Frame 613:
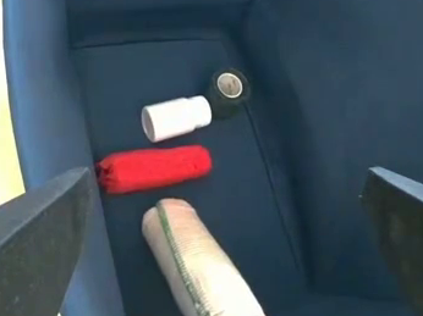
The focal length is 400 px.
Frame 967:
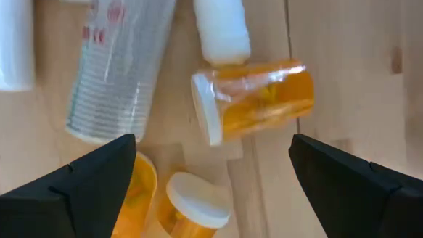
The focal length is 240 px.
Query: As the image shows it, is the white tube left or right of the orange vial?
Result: Left.
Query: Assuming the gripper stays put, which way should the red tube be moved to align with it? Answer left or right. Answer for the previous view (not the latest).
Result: Right.
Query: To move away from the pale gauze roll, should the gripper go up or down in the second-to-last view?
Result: Up.
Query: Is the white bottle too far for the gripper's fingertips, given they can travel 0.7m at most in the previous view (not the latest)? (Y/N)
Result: N.
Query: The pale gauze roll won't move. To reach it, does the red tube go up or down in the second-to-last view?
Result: Down.
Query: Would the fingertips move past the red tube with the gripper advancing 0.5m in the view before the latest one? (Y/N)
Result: Y.
